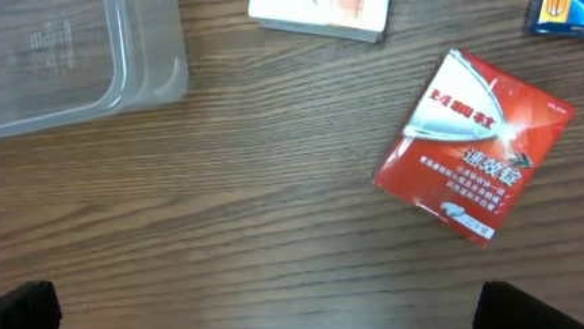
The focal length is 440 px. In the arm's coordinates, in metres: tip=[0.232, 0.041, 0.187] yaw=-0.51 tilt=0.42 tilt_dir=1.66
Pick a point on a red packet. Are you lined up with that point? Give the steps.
Red packet: at (485, 126)
Going straight down, the gripper lands at: (337, 174)
Error right in the picture ≈ 0.081 m
Error up in the picture ≈ 0.034 m
Picture right, in the arm's axes = (cos(yaw), sin(yaw)) = (cos(-0.51), sin(-0.51)) = (0.873, -0.488)
Picture up, in the arm's axes = (-sin(yaw), cos(yaw)) = (0.488, 0.873)
Move = error right × picture right + error up × picture up = 0.081 × (0.873, -0.488) + 0.034 × (0.488, 0.873) = (0.087, -0.010) m
New position = tip + move = (0.232, 0.041) + (0.087, -0.010) = (0.319, 0.031) m
Distance to move = √(0.087² + (-0.010)²) = 0.088 m
Lined up (within 0.02 m)? 0.088 ≥ 0.02, so no
